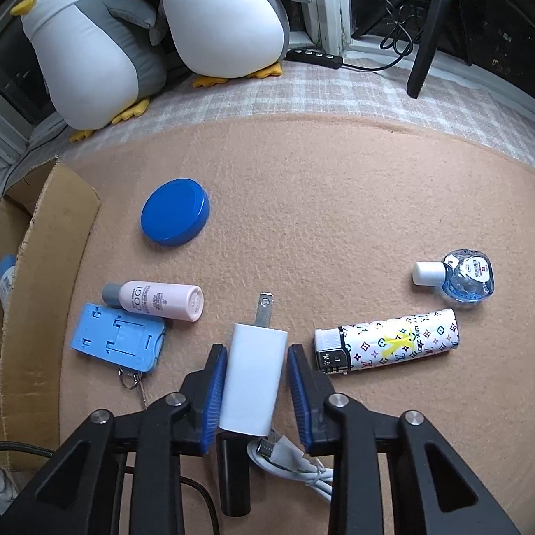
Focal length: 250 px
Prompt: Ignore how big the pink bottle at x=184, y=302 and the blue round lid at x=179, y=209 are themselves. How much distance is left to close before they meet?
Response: Around 1.1 in.

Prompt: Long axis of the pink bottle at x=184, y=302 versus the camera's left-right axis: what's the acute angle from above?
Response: Around 6°.

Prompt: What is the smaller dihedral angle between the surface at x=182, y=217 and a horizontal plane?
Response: Around 5°.

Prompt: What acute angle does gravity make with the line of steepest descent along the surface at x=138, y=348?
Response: Around 76°.

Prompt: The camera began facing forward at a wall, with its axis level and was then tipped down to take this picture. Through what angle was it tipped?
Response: Around 68°.

